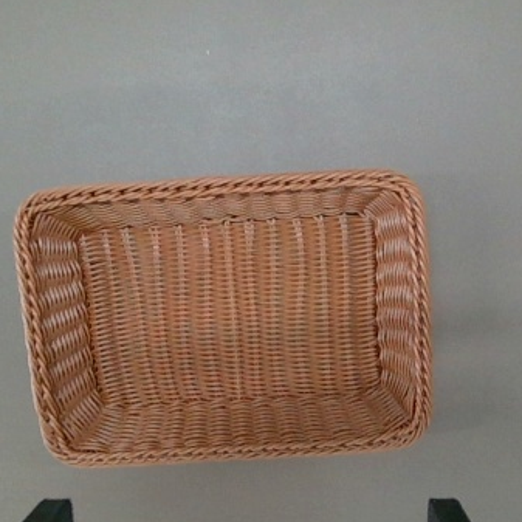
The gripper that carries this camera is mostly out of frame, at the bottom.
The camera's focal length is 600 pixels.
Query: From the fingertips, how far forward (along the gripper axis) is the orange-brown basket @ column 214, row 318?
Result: 40.0 centimeters more.
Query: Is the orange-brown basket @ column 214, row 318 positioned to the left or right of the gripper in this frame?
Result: The orange-brown basket @ column 214, row 318? left.
